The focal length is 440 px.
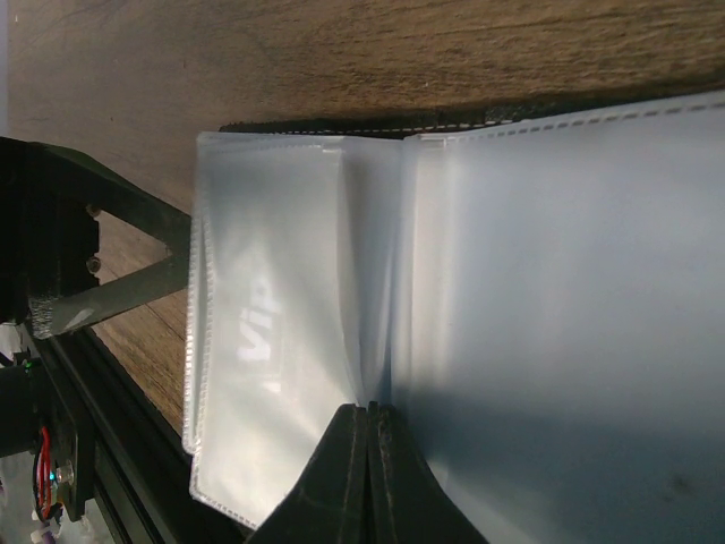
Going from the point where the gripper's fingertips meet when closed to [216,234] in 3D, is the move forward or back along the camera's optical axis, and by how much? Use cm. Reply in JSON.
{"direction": "forward", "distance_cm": 3.2}

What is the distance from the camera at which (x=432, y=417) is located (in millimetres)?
86

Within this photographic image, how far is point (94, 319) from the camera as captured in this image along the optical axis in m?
0.143

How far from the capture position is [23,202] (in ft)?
0.482

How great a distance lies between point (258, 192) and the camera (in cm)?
11.4

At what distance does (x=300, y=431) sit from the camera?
0.107 m

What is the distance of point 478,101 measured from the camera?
82mm

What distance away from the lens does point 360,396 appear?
9.4 centimetres

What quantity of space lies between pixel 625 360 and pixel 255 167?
92 mm

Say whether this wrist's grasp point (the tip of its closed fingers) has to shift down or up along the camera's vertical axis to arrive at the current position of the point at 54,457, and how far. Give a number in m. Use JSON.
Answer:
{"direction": "down", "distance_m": 0.092}

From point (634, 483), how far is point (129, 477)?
0.237 meters

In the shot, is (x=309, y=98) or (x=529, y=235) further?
(x=309, y=98)

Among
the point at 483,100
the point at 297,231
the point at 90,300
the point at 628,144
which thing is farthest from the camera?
the point at 90,300

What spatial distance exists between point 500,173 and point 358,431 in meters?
0.051

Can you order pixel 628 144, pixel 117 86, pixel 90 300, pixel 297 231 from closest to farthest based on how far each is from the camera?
pixel 628 144, pixel 297 231, pixel 90 300, pixel 117 86

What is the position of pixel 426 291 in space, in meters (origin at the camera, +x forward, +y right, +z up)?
(0.085, 0.013, -0.004)

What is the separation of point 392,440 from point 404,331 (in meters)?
0.022

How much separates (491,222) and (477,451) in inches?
1.62

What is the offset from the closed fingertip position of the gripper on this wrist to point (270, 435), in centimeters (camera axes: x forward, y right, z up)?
(1.9, -2.5, -0.8)

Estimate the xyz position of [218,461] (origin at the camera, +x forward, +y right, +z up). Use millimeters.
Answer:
(126, -41, -55)

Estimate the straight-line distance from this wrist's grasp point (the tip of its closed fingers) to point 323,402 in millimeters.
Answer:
13

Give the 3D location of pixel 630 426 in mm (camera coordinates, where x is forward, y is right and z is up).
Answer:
(62, 38, -22)

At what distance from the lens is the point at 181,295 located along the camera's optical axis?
0.575ft

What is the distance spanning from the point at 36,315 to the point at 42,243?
25 millimetres

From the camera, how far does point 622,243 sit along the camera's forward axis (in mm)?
62

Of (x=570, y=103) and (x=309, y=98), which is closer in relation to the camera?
(x=570, y=103)

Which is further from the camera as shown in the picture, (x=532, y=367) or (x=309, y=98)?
(x=309, y=98)
